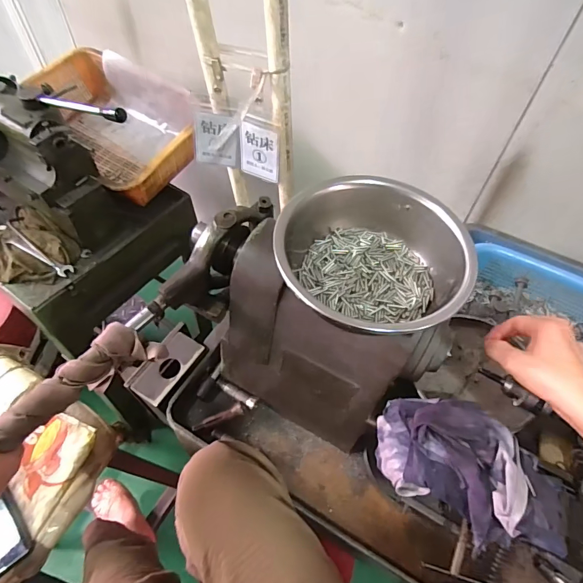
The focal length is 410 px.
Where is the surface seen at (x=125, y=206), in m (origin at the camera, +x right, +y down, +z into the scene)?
(-0.321, -0.165, 0.792)

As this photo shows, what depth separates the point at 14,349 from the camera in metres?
0.721

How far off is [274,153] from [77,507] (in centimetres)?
56.4

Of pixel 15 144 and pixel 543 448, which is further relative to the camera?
pixel 15 144

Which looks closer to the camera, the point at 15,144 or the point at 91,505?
the point at 15,144

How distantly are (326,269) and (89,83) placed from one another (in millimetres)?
894

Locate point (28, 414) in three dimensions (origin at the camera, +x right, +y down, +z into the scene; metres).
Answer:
(-0.250, 0.117, 0.389)

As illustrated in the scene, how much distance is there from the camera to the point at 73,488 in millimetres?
566

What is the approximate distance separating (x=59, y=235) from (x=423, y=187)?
687mm

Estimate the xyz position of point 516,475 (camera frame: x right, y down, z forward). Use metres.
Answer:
(0.194, 0.159, 0.353)

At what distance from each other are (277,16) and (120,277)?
21.27 inches

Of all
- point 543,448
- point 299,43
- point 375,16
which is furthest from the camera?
point 299,43

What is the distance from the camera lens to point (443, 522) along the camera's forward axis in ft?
1.298

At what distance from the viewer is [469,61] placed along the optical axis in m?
0.630

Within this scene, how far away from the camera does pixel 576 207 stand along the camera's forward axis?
2.323 ft

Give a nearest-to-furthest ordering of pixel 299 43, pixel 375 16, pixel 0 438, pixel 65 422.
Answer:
pixel 0 438 → pixel 65 422 → pixel 375 16 → pixel 299 43

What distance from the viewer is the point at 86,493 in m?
0.575

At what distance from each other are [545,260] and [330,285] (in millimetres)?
436

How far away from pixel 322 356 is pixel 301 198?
181 millimetres

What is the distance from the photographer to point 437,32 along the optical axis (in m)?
0.630

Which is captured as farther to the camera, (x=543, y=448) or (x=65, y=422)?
(x=65, y=422)

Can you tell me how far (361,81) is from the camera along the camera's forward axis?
0.733m

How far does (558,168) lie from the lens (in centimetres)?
68.1
